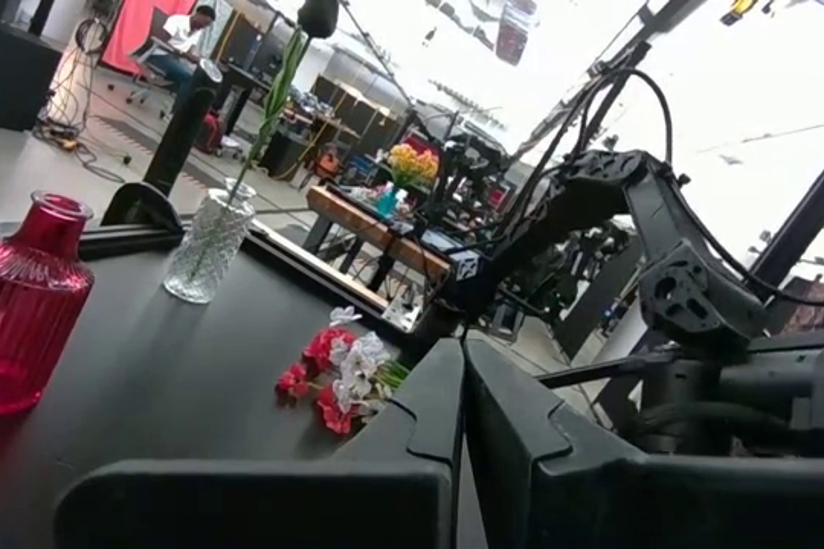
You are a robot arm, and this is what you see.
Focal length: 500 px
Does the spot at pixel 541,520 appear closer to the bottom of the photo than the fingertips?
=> Yep
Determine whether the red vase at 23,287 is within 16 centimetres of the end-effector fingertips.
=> Nope
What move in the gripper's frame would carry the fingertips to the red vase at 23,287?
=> 23.0 centimetres to the left, then 4.1 centimetres down, then 15.4 centimetres forward
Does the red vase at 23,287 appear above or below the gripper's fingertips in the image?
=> Above
